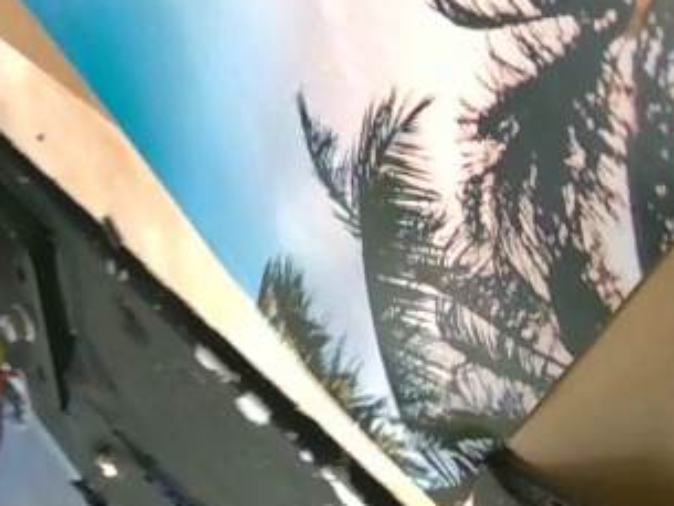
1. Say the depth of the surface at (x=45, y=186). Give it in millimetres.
273 mm
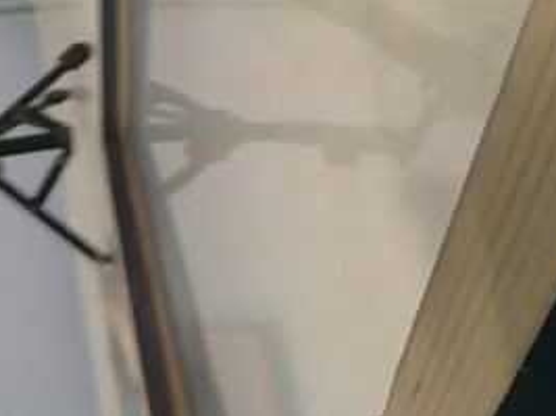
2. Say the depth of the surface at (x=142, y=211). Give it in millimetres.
503 mm
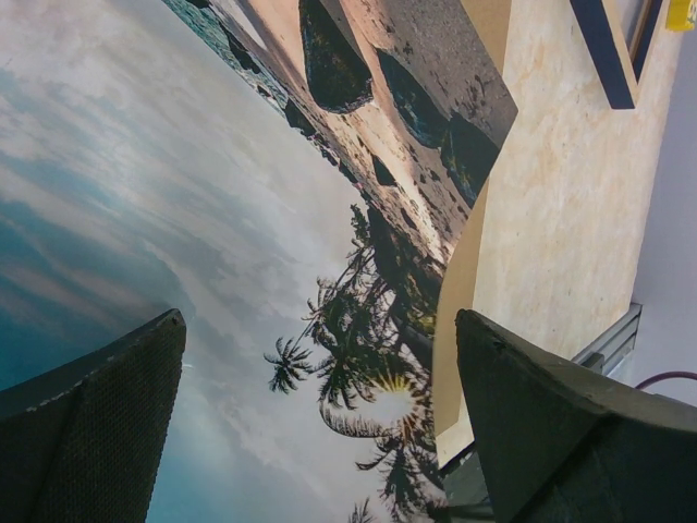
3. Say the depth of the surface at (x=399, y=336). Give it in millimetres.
249 mm
